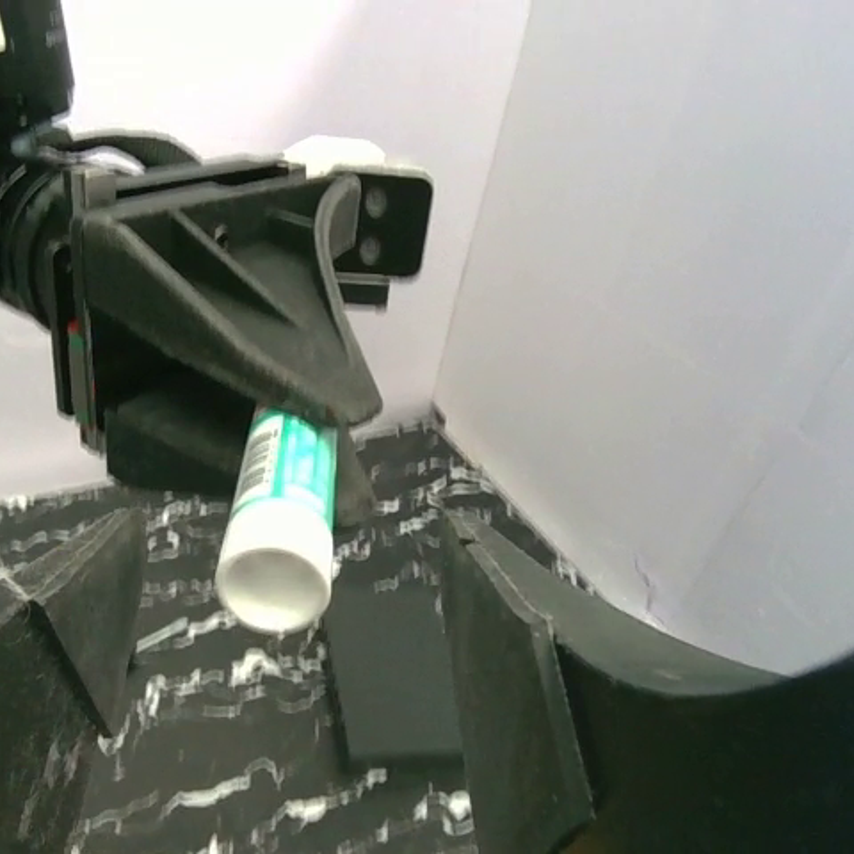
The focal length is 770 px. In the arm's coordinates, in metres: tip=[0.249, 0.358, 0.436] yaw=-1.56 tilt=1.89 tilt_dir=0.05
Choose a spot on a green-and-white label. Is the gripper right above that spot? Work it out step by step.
Green-and-white label: at (287, 470)
Where the gripper would land: (288, 526)
Error right in the image ≈ -0.001 m
Error up in the image ≈ 0.001 m
Image right, in the arm's axes = (cos(yaw), sin(yaw)) = (cos(-1.56), sin(-1.56)) = (0.011, -1.000)
Image up, in the arm's axes = (-sin(yaw), cos(yaw)) = (1.000, 0.011)
Move = error right × image right + error up × image up = -0.001 × (0.011, -1.000) + 0.001 × (1.000, 0.011) = (0.001, 0.001) m
New position = tip + move = (0.249, 0.358) + (0.001, 0.001) = (0.250, 0.359) m
Length of the move = √(0.001² + 0.001²) = 0.001 m
Lined up (within 0.02 m)? 0.001 < 0.02, so yes
